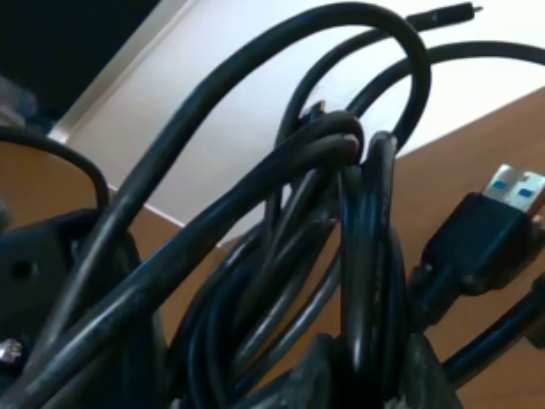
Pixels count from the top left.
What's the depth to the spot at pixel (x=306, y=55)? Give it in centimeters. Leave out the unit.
74

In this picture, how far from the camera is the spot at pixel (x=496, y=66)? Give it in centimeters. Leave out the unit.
66

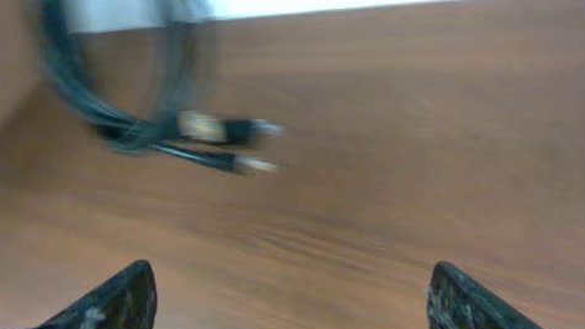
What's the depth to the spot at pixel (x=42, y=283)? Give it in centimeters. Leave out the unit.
57

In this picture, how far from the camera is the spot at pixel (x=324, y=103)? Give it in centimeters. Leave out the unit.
55

